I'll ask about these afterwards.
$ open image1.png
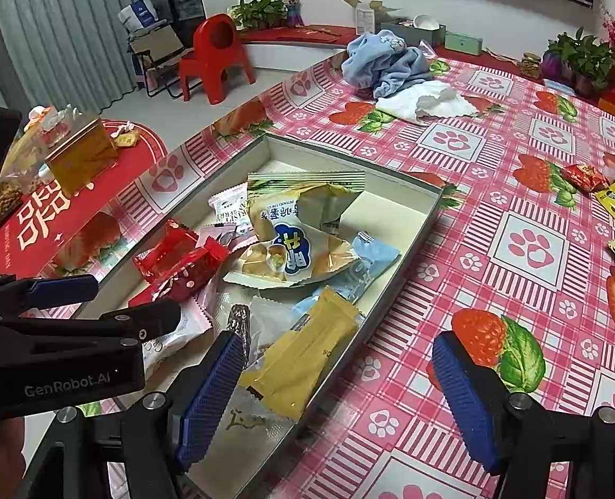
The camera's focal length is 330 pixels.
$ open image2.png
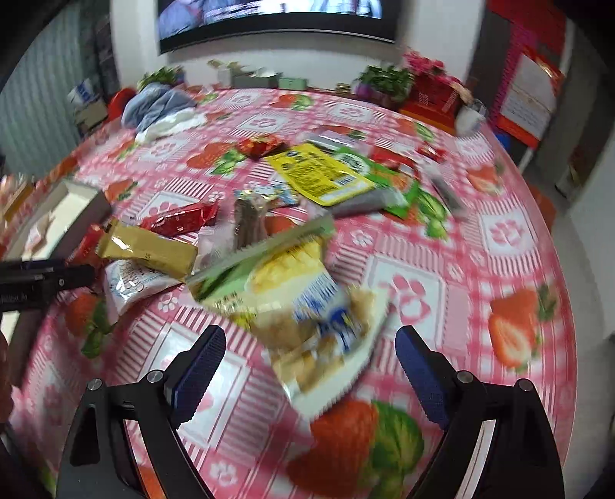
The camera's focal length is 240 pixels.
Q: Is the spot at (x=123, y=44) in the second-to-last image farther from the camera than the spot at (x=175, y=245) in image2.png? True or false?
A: True
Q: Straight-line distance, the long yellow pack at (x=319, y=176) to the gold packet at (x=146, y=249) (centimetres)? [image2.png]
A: 18.6
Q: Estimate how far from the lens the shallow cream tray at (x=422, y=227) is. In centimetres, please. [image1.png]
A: 23.4
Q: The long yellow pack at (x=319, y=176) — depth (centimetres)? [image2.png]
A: 24.7
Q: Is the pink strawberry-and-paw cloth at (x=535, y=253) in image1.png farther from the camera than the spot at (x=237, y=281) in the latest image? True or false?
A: True
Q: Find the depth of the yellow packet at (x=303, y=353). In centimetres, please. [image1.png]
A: 18.3
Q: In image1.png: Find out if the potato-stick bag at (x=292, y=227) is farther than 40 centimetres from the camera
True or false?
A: False
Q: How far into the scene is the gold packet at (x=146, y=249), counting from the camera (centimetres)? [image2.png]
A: 15.2
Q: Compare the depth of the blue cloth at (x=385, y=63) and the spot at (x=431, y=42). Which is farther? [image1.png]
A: spot at (x=431, y=42)
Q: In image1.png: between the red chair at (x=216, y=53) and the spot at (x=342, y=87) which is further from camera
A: red chair at (x=216, y=53)
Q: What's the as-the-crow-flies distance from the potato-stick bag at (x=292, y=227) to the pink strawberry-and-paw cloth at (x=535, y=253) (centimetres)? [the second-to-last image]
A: 21.4
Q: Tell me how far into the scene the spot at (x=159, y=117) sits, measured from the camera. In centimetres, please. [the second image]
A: 34.2
